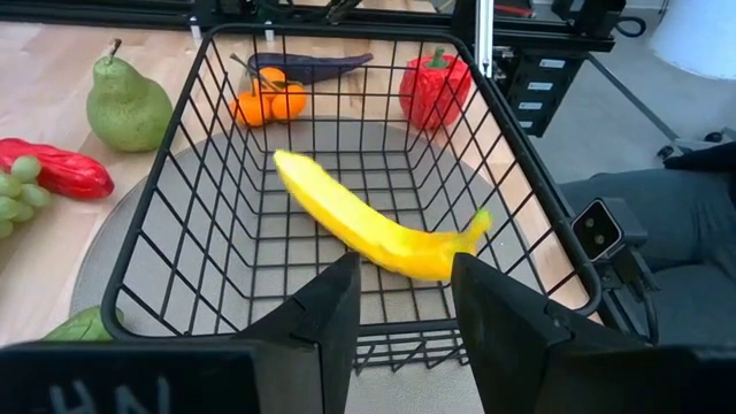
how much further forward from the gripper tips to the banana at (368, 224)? 0.183 metres
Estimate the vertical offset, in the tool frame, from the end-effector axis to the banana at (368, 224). 0.058 metres down
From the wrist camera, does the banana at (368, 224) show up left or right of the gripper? Left
